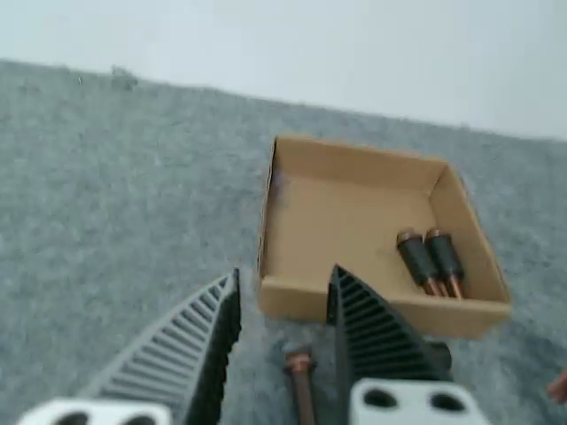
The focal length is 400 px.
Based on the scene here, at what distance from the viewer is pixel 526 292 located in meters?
0.300

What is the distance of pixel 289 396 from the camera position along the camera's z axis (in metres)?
0.223

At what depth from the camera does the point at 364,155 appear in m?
0.336

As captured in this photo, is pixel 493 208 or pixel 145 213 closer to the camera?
pixel 145 213

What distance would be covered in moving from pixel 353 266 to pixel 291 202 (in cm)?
7.6

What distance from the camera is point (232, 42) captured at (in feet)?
1.374

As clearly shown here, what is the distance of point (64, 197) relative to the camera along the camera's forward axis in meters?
0.309

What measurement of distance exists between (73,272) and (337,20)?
1.080 ft

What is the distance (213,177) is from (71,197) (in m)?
0.112

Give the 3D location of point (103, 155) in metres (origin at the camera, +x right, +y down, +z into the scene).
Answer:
(-0.156, -0.051, 0.350)

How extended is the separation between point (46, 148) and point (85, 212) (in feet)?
0.301

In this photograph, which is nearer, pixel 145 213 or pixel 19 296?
pixel 19 296

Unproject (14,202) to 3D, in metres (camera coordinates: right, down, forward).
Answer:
(-0.200, -0.009, 0.299)

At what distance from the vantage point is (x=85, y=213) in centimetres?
30.0

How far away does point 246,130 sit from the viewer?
1.333 feet

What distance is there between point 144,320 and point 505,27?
42.3 centimetres

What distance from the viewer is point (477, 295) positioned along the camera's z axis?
10.67 inches

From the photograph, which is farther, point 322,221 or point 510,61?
point 510,61

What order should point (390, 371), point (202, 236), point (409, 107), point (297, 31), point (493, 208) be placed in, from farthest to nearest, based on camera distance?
point (409, 107) → point (297, 31) → point (493, 208) → point (202, 236) → point (390, 371)

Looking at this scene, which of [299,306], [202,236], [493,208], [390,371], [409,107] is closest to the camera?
[390,371]

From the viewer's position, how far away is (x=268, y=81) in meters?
0.447

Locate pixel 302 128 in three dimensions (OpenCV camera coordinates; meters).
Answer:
(0.022, -0.090, 0.422)

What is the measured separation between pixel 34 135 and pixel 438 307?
359 mm
